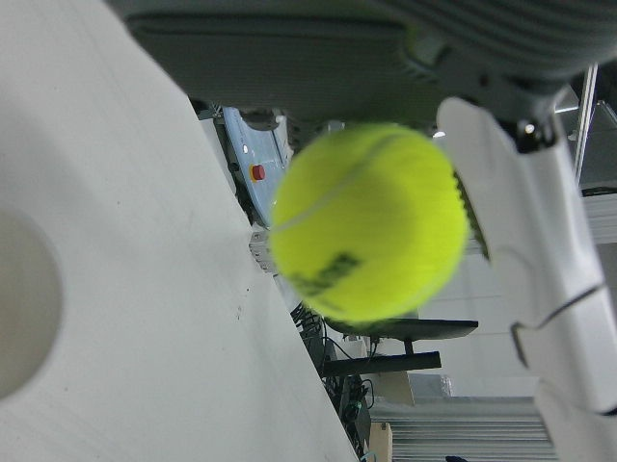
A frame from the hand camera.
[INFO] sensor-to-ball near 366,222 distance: 18 centimeters
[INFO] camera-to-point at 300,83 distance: 10 centimeters
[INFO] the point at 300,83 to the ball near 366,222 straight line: 9 centimeters
